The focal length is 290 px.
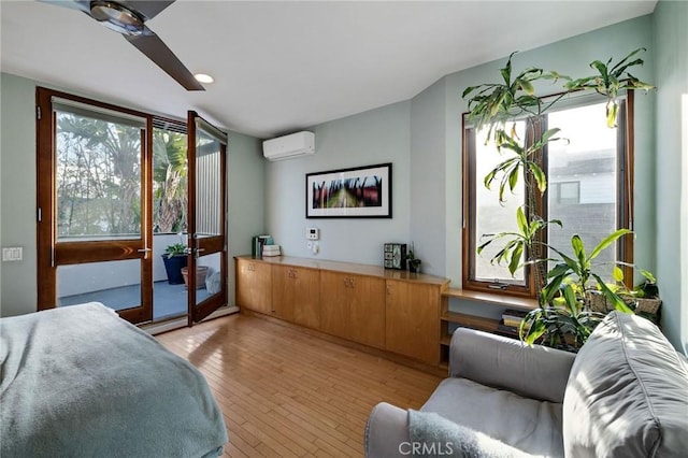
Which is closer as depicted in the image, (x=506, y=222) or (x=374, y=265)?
(x=506, y=222)

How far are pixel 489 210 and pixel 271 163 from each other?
3153mm

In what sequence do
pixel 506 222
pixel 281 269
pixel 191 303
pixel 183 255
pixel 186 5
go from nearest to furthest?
pixel 186 5, pixel 506 222, pixel 191 303, pixel 281 269, pixel 183 255

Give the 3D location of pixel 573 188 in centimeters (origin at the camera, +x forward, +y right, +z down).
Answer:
(214, 167, -29)

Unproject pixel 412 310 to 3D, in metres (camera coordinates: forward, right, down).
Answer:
(2.58, 0.60, 0.71)

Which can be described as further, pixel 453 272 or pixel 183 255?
pixel 183 255

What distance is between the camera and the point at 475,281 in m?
2.51

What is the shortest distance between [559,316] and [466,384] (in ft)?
2.10

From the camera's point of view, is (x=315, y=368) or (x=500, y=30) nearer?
(x=500, y=30)

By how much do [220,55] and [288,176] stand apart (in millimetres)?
2088

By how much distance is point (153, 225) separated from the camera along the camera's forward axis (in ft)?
11.0

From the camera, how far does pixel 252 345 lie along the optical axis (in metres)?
3.09

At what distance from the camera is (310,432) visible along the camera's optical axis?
5.97ft

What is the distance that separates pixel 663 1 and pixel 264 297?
4.09 meters

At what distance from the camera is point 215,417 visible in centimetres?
127

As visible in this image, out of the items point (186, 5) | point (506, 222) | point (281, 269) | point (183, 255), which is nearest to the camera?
point (186, 5)

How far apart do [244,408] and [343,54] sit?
266 centimetres

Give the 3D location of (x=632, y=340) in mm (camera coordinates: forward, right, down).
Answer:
(1071, 1051, 405)

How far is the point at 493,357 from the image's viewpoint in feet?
5.07

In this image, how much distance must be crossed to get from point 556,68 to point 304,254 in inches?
126

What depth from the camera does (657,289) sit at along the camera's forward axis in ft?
5.72

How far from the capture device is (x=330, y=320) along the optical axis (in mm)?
3125

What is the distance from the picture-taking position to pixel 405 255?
303cm
